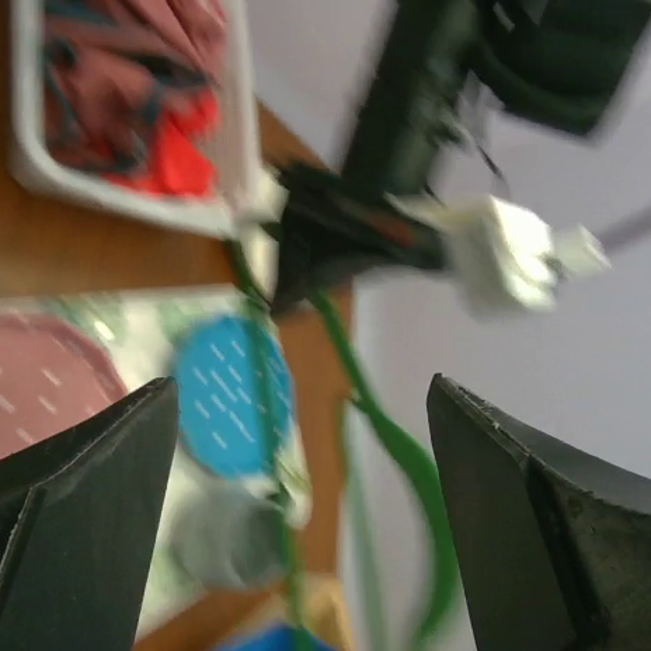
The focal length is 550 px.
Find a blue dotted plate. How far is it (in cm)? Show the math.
Location: (216, 376)
Endpoints: (225, 316), (245, 475)
Apparent size = √((245 - 225)² + (475 - 316)²) = 160 px
Actual size ≈ 18.8 cm
Depth = focal length × actual size / apparent size = 550 × 18.8 / 160 = 64.6 cm
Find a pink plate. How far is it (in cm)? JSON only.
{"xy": [20, 378], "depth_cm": 46.1}
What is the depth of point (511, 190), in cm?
89.1
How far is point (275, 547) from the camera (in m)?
0.566
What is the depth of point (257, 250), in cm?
72.5
